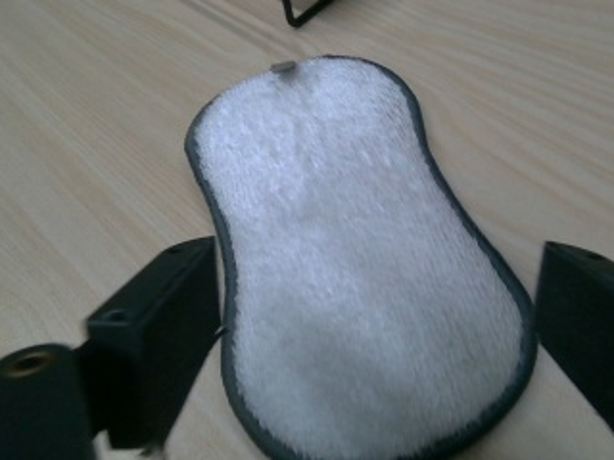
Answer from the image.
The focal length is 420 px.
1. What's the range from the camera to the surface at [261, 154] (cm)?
17.6 cm or so.
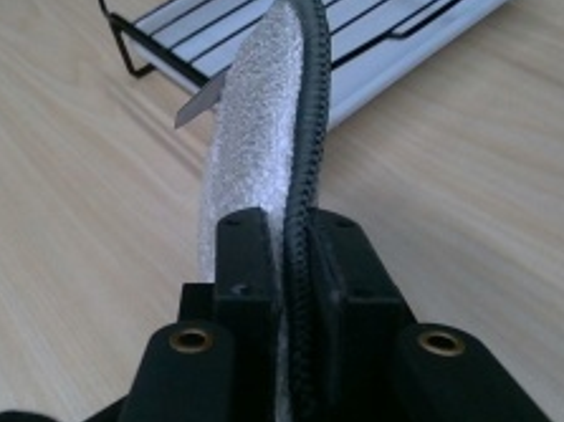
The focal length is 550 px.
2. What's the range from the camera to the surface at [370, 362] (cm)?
7.6 cm or so.
